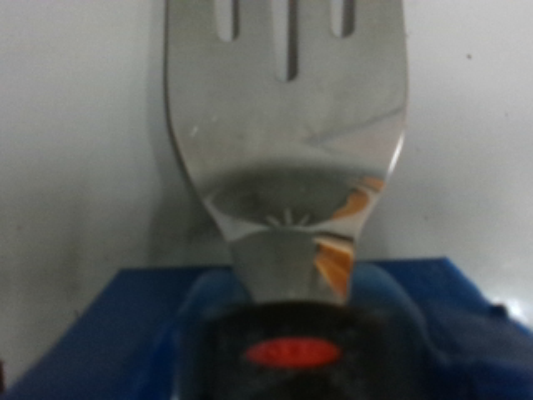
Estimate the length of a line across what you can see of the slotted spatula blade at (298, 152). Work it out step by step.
Actual size: about 3.7 cm
Edges: (179, 152), (400, 152)
Size in the image = 400 - 179 = 221 px
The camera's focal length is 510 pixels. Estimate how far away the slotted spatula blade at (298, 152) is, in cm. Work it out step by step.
Depth = focal length * actual size / size in the image = 510 * 3.7 / 221 = 8.5 cm
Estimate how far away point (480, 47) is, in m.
0.091
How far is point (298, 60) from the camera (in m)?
0.088
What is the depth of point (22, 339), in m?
0.085
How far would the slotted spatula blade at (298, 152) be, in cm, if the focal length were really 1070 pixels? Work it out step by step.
Depth = focal length * actual size / size in the image = 1070 * 3.7 / 221 = 17.9 cm
